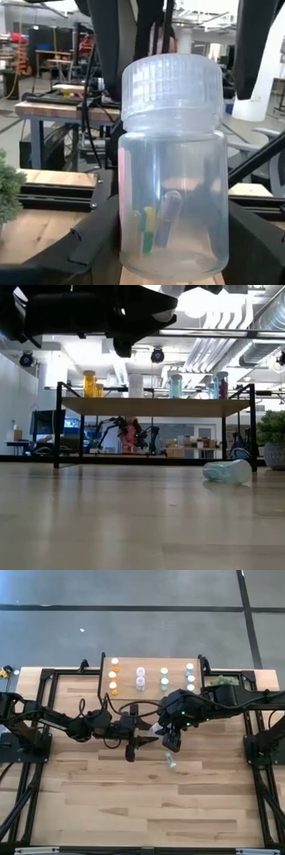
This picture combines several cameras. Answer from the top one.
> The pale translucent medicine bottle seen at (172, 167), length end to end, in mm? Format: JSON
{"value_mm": 64}
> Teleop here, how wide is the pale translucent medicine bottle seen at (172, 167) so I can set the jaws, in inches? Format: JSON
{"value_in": 1.3}
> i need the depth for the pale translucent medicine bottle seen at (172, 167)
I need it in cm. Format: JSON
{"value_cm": 8.0}
